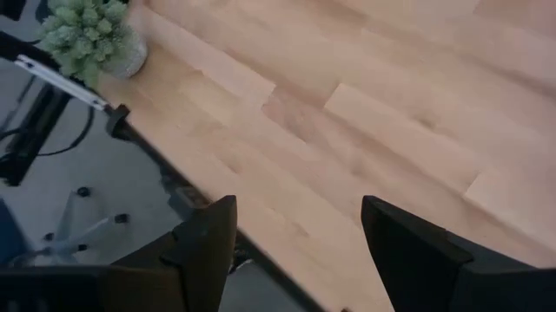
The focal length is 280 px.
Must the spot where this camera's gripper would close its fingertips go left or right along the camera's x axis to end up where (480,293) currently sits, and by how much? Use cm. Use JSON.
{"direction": "right", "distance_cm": 2.9}

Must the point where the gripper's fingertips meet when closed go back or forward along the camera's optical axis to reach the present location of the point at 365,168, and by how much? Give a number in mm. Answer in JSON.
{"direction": "forward", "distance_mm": 231}

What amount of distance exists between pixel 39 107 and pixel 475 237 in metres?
0.81

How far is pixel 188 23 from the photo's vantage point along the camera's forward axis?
0.50 m

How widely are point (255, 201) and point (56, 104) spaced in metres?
0.51

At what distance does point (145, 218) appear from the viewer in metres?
1.52

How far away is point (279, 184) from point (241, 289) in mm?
1004

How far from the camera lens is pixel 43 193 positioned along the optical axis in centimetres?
190.2

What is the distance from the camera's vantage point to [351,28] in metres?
0.38

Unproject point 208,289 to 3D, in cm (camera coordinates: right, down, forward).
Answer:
(-1.8, 3.5, 7.4)

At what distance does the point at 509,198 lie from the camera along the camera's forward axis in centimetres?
28.1

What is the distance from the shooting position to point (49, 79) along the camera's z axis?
52.0cm

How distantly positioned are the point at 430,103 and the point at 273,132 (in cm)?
19.9

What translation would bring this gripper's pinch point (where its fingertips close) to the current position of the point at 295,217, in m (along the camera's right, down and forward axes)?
(0.015, 0.060, 0.254)

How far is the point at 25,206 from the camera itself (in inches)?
76.97

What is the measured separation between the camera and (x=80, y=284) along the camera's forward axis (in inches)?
1.36

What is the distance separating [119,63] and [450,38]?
486mm

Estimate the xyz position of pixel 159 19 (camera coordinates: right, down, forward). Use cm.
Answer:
(-22.3, -26.4, 53.5)

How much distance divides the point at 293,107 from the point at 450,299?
1.137ft

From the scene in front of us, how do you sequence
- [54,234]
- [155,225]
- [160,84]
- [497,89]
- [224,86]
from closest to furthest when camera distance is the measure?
1. [497,89]
2. [224,86]
3. [160,84]
4. [155,225]
5. [54,234]

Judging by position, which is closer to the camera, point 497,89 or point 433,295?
point 433,295

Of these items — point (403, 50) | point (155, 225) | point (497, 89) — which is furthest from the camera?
point (155, 225)

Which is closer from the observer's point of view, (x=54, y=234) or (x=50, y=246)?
(x=50, y=246)

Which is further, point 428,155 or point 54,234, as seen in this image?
point 54,234

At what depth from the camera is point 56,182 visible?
1870 millimetres

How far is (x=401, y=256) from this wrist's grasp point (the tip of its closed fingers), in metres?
0.04

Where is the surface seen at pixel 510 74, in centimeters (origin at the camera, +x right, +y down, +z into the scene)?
(25.2, -8.9, 29.9)
